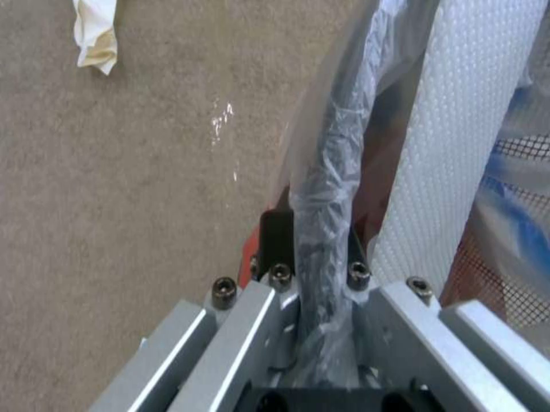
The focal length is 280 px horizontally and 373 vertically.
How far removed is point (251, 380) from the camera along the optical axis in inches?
2.87

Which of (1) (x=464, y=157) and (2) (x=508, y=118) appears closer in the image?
(1) (x=464, y=157)

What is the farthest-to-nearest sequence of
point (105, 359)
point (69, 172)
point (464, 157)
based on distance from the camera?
point (69, 172) > point (105, 359) > point (464, 157)

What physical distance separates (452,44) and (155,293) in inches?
14.35

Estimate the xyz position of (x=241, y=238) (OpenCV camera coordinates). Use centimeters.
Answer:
(-5.0, 3.7, 41.5)

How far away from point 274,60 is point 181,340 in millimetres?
520

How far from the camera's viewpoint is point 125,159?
40.2 centimetres

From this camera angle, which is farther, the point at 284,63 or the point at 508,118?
the point at 284,63

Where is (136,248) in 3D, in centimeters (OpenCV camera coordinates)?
(-18.4, 4.3, 37.1)

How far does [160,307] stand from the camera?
0.359 meters

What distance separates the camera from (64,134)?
1.274 feet

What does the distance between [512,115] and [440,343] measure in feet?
0.507

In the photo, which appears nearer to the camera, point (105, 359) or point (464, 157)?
point (464, 157)

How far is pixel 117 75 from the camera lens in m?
0.436

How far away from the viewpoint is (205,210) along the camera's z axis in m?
0.414

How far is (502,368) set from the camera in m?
0.066

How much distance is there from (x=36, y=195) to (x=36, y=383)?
170 mm

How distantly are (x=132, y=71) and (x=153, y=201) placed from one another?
0.572 ft

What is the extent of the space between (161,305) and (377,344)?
0.332m

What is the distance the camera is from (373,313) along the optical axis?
0.089 m

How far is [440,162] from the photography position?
12.3cm

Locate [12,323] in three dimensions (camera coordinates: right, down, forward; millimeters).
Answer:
(-295, 99, 313)

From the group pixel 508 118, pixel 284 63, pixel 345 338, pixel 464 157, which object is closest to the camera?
pixel 345 338
